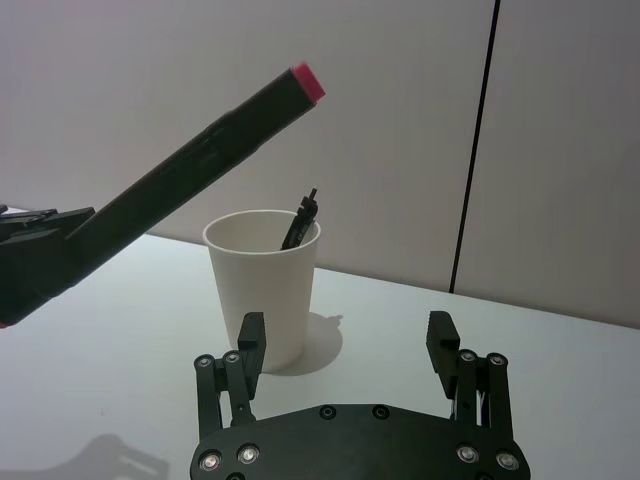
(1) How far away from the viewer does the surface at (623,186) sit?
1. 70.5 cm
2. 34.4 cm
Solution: 2
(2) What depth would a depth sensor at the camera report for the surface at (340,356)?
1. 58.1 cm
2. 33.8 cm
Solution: 2
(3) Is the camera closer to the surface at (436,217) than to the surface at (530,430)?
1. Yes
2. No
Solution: 2
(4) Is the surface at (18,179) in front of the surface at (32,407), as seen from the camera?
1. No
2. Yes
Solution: 1
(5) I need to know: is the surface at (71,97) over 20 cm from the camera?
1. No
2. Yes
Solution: 2
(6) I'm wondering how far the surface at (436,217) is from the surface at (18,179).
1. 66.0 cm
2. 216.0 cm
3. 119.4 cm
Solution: 1
